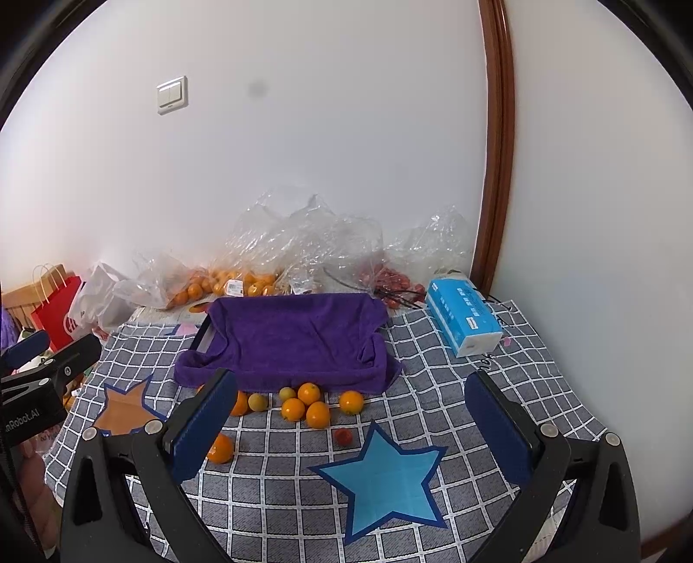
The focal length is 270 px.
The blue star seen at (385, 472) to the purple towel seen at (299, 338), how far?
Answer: 27.7 cm
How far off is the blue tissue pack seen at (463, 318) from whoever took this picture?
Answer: 41.4 cm
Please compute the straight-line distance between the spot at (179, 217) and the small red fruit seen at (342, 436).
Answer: 63.3 cm
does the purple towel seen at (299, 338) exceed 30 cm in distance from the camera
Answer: yes
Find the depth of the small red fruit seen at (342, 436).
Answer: 30.5 cm
